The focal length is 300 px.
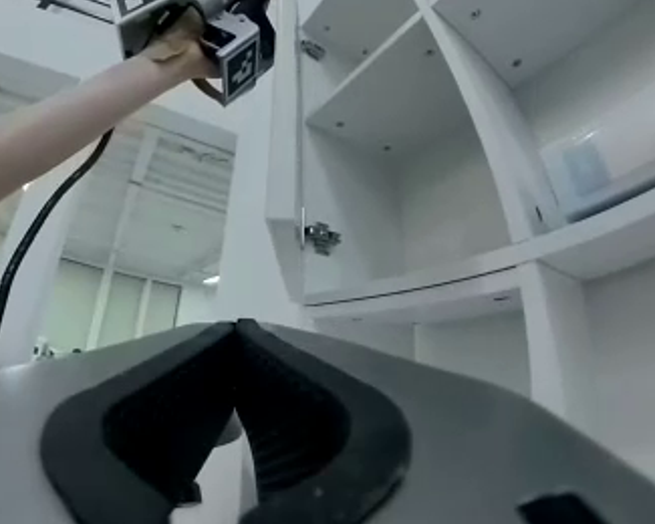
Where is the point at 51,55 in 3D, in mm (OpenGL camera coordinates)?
(-1426, 1027, -910)

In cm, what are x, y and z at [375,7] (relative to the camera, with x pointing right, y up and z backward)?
(14.4, 53.8, -53.5)

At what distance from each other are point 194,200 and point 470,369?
2.795 metres

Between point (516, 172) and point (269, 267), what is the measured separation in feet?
2.770

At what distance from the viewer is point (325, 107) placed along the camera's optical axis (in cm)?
46.3

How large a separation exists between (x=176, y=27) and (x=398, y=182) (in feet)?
1.680

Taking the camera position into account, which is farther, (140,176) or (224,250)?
(140,176)

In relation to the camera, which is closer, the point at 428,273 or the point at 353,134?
the point at 428,273

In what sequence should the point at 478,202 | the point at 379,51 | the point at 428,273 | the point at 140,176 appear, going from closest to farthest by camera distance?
the point at 428,273
the point at 379,51
the point at 478,202
the point at 140,176

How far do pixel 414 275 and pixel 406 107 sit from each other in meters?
0.331

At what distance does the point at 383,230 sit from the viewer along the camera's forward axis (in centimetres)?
56.6

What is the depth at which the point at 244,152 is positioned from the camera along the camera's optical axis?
4.745 ft

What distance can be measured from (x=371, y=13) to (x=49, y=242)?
141.9 centimetres

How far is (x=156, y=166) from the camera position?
2.125 metres

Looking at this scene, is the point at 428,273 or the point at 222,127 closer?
the point at 428,273

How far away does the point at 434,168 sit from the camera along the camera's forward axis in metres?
0.564

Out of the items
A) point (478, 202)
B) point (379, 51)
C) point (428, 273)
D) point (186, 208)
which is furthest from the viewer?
point (186, 208)

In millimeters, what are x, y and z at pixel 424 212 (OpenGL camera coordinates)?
(180, 85, -575)

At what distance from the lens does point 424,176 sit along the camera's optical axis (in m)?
0.581

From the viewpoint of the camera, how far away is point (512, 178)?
0.755 ft

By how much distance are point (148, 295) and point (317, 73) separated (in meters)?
6.094

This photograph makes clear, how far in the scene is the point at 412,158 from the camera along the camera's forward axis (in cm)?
60.5

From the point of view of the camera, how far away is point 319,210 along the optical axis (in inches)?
18.54
